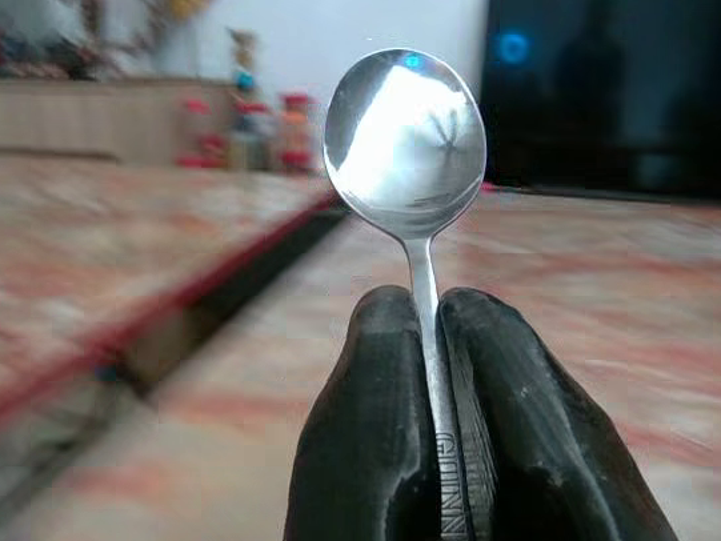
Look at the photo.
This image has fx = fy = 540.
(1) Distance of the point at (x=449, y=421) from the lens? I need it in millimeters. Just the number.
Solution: 76
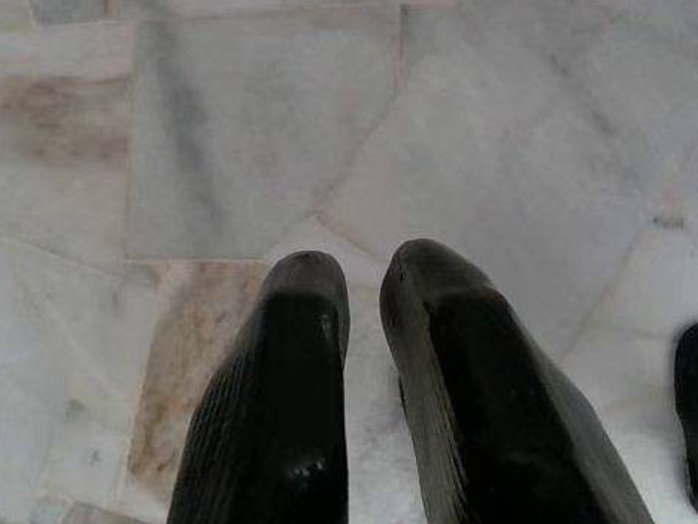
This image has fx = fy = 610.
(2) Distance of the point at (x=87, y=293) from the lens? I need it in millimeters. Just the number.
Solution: 756
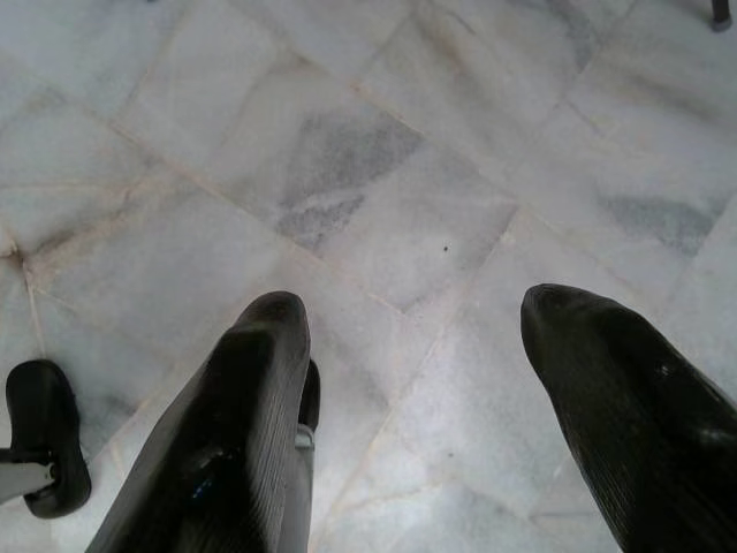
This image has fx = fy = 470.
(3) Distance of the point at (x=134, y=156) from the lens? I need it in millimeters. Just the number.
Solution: 674
